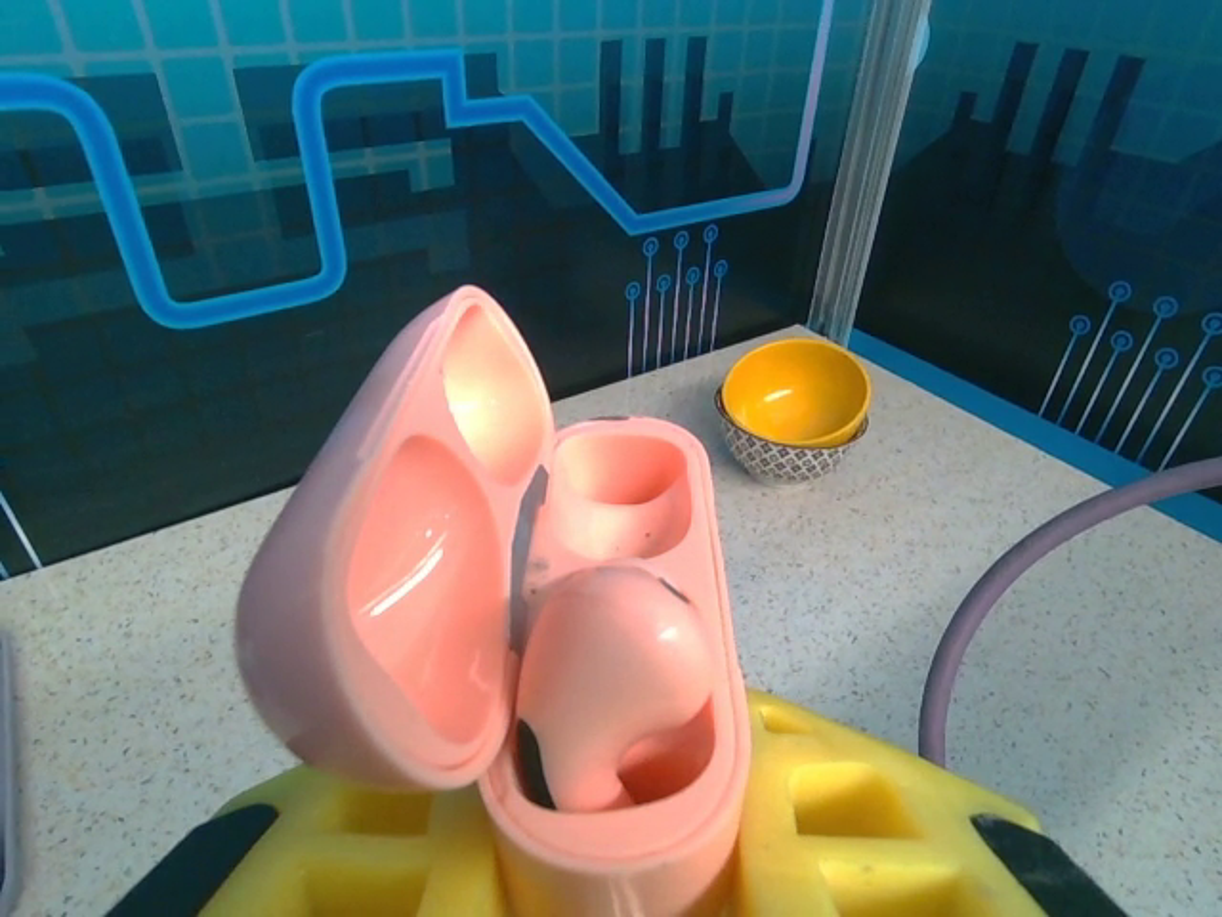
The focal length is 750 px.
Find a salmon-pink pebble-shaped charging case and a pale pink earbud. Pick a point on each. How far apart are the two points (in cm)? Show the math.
Salmon-pink pebble-shaped charging case: pixel (443, 511), depth ≈ 6.4 cm
Pale pink earbud: pixel (617, 663), depth ≈ 5.3 cm
Difference in the image plane ≈ 1.8 cm
Depth difference = 6.4 − 5.3 = 1.1 cm
Straight-line distance = √(difference in the image plane² + depth difference²) = √(1.8² + 1.1²) = 2.1 cm
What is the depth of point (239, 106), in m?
0.44
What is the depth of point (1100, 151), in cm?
60.7
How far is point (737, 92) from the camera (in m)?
0.66
